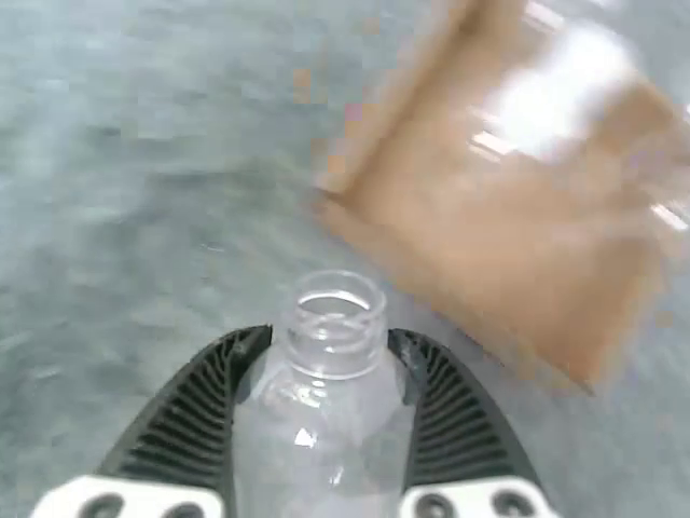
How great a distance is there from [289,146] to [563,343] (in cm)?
18.3

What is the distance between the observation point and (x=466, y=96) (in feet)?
0.94

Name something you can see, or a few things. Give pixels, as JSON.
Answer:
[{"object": "uncapped bottle", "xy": [325, 432]}]

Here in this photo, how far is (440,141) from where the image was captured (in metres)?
0.28

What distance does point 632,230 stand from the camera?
0.953 feet

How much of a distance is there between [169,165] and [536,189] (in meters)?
0.20

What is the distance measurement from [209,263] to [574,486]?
0.22 meters

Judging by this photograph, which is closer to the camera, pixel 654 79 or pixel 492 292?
pixel 492 292

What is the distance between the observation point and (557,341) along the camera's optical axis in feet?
0.89

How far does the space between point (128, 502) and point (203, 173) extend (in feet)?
0.67

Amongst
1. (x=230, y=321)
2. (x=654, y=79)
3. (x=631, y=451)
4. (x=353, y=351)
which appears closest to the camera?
(x=353, y=351)

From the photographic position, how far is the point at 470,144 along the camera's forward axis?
28.2 centimetres

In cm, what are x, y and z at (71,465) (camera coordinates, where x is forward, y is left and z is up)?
(21.8, 12.7, -9.2)

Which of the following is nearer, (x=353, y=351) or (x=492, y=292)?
(x=353, y=351)

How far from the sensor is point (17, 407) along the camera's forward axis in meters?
0.22

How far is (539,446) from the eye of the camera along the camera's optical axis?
0.842ft

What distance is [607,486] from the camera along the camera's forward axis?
260 millimetres

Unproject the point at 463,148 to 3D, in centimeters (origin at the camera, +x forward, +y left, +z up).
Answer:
(28.0, -6.1, 6.4)
